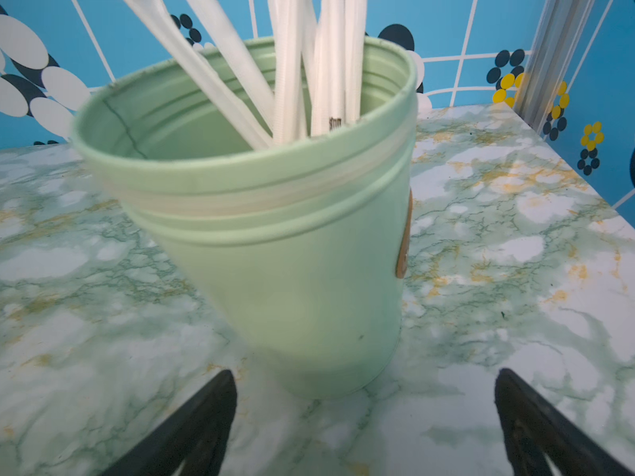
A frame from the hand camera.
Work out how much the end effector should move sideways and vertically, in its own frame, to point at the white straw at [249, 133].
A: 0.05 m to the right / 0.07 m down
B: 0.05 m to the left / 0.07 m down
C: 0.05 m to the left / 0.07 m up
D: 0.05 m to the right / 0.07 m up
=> C
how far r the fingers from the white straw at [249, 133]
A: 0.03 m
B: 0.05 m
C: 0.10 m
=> C
